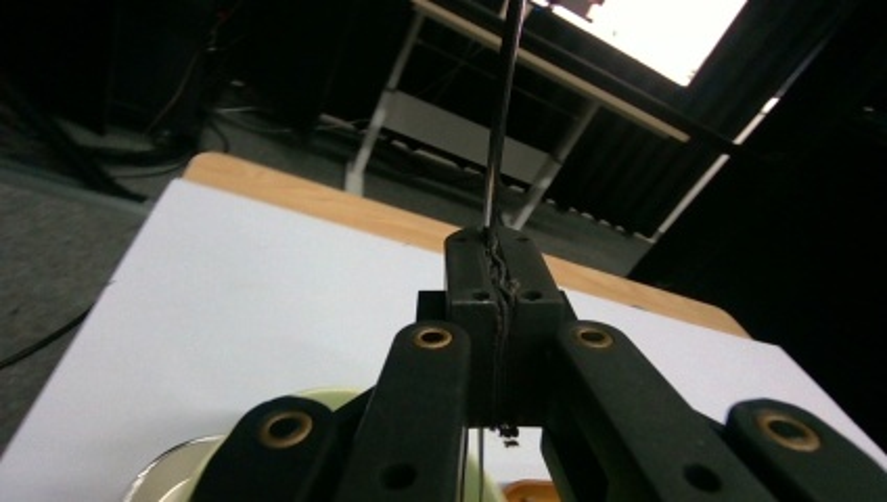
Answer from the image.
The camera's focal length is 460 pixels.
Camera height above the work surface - 22.1 centimetres.
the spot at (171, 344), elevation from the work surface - 0.0 centimetres.
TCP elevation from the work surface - 16.4 centimetres.
